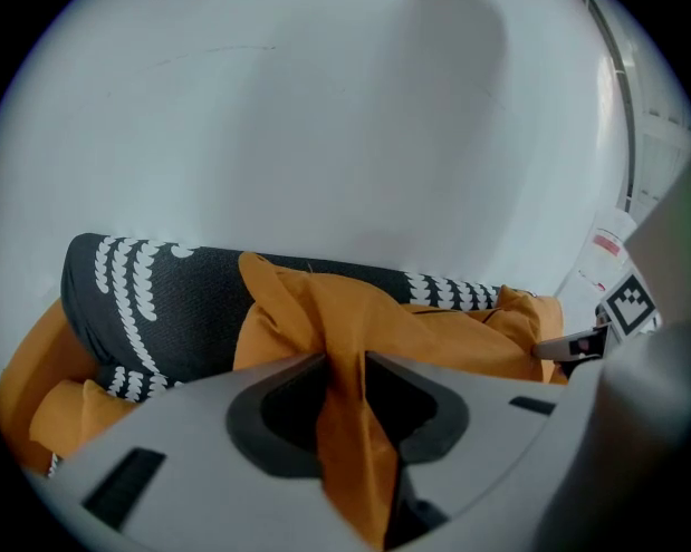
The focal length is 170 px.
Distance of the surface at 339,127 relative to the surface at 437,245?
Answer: 211 mm
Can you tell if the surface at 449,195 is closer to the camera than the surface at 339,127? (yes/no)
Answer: No
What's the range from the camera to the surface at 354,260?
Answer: 229 mm
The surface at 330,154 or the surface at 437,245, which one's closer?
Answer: The surface at 330,154
